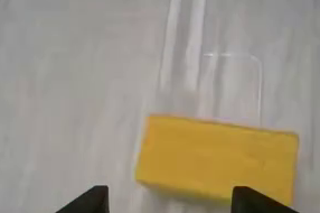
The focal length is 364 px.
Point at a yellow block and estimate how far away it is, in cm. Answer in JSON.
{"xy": [215, 157], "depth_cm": 13.9}
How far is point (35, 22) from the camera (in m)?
0.23
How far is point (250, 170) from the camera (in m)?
0.13
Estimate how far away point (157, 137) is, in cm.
14.8
